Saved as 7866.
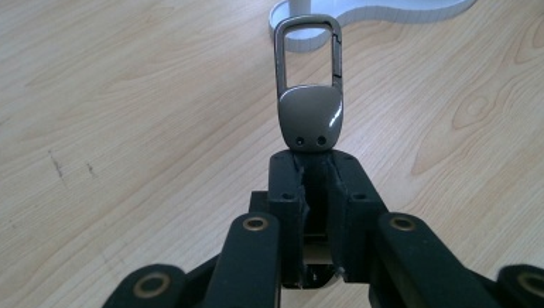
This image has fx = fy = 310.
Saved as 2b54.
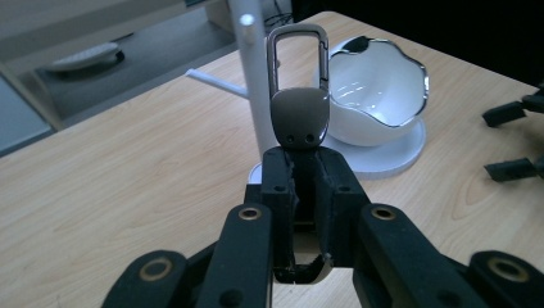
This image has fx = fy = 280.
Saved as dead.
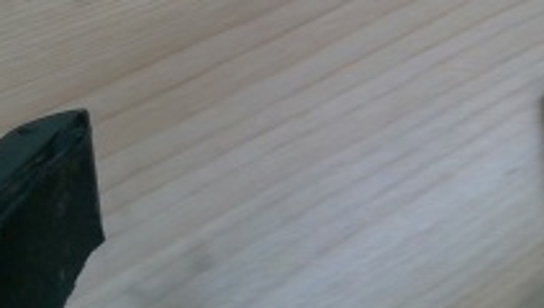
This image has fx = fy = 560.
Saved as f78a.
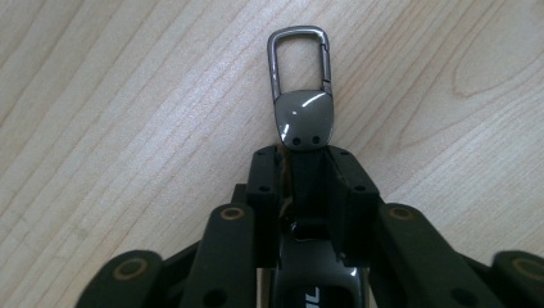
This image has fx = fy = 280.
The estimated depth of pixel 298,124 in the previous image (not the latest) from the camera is 0.156 metres.
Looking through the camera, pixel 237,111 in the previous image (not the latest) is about 0.158 metres away.
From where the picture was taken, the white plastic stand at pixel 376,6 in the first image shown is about 0.288 metres away.
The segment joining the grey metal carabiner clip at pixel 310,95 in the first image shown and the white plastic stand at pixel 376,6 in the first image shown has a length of 0.228 metres.
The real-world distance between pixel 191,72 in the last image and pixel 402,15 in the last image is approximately 0.078 metres.
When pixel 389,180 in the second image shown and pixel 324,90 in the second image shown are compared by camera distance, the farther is pixel 389,180 in the second image shown.
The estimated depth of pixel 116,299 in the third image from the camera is 0.135 metres.
